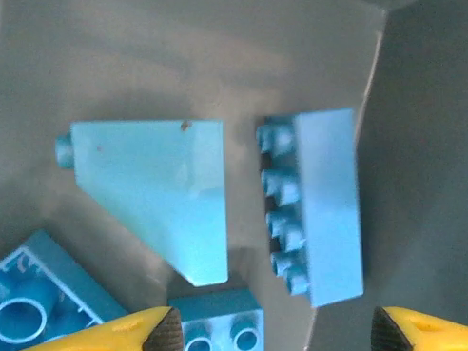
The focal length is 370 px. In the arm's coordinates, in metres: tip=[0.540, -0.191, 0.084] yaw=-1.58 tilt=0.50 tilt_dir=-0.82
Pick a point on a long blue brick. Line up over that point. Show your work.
Long blue brick: at (35, 298)
Going straight down, the gripper lands at: (224, 262)
Gap right in the picture ≈ -0.058 m
Gap up in the picture ≈ 0.003 m
Picture right, in the arm's axes = (cos(yaw), sin(yaw)) = (cos(-1.58), sin(-1.58)) = (-0.009, -1.000)
Picture up, in the arm's axes = (-sin(yaw), cos(yaw)) = (1.000, -0.009)
Move = gap right × picture right + gap up × picture up = -0.058 × (-0.009, -1.000) + 0.003 × (1.000, -0.009) = (0.004, 0.058) m
New position = tip + move = (0.540, -0.191) + (0.004, 0.058) = (0.544, -0.133) m
Distance to move = √(0.004² + 0.058²) = 0.058 m
Lined up before the move (within 0.02 m)? 0.058 ≥ 0.02, so no
